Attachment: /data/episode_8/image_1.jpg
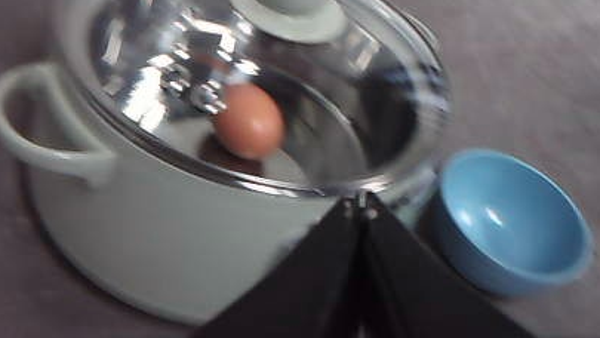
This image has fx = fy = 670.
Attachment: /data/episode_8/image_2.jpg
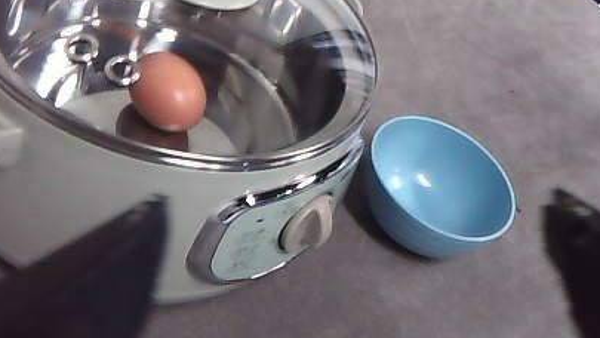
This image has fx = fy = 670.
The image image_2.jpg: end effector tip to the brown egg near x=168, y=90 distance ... 31.4 cm
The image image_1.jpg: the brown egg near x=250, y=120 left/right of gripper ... left
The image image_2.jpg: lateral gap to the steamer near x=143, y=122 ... 14.1 cm left
